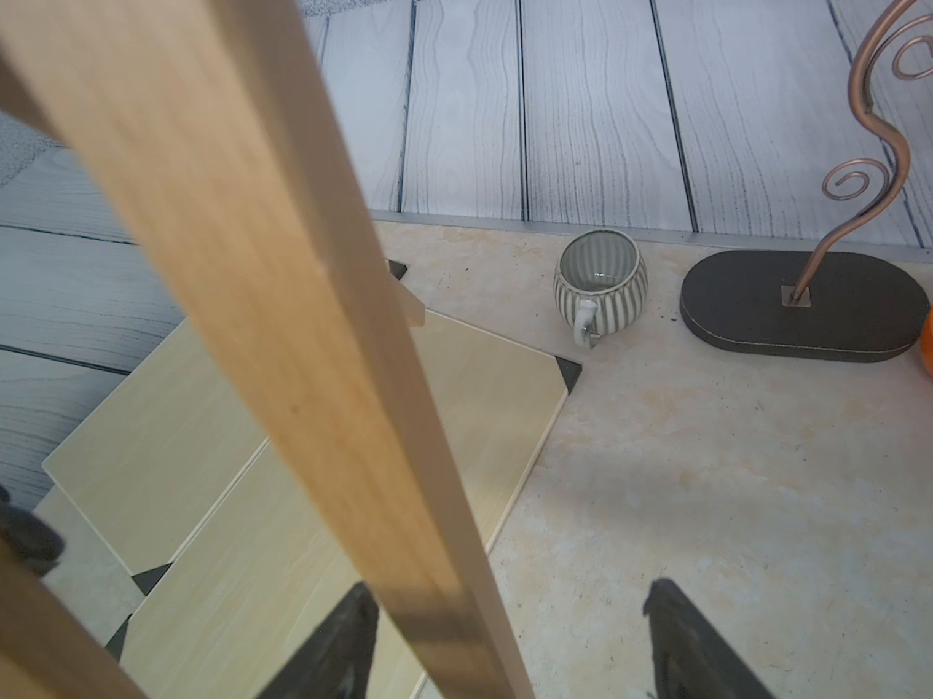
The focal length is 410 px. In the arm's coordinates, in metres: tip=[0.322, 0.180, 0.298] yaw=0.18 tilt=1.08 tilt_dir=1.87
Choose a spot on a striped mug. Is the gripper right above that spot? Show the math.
Striped mug: at (603, 267)
Spot straight below the gripper: (594, 638)
Error right in the image ≈ 0.044 m
Error up in the image ≈ 0.315 m
Image right, in the arm's axes = (cos(yaw), sin(yaw)) = (cos(0.18), sin(0.18)) = (0.984, 0.179)
Image up, in the arm's axes = (-sin(yaw), cos(yaw)) = (-0.179, 0.984)
Move = error right × image right + error up × image up = 0.044 × (0.984, 0.179) + 0.315 × (-0.179, 0.984) = (-0.013, 0.318) m
Target = tip + move = (0.322, 0.180) + (-0.013, 0.318) = (0.309, 0.498) m
Distance to move = √((-0.013)² + 0.318²) = 0.318 m
Lined up (within 0.02 m)? 0.318 ≥ 0.02, so no
